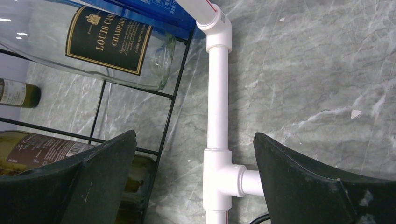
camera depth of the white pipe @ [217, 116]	24 cm.
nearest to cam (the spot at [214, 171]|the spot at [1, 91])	The spot at [214, 171].
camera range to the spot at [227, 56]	26 cm.
